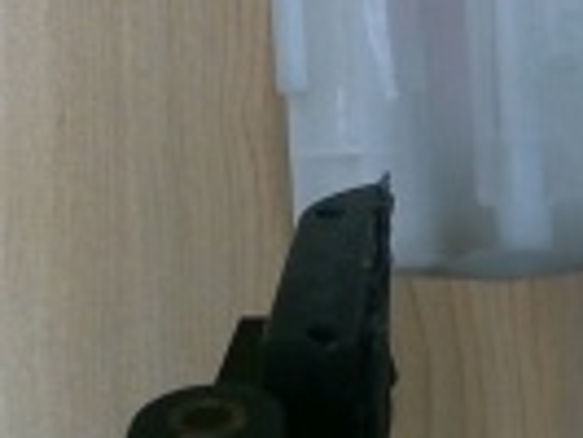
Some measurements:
1. Estimate, in the real 3D scene, the distance from point 120,67 to point 173,102. Give it in mm. Tell me briefly.
12 millimetres
2. Tell me the distance between point 519,321 and point 138,159. Give it in mm. Tell me briefly.
Around 76 millimetres.
3. please estimate depth for point 85,142
Give it in mm. Tell me briefly.
Point 85,142 sits about 184 millimetres away.
4. Does the camera see point 519,321 from a shorter distance than point 352,330?
no
5. is the camera less than 90 millimetres away from point 120,67
no
6. Estimate the distance that separates point 76,229 and point 85,142. Give it in mm. Tell me briefly.
Looks like 16 millimetres.
7. Tell me the distance from the viewpoint to point 173,102. Give it in mm. Tell me briefly.
Depth: 181 millimetres.
8. Estimate depth: point 138,159. Give it in mm. Tell me briefly.
The depth is 182 millimetres.
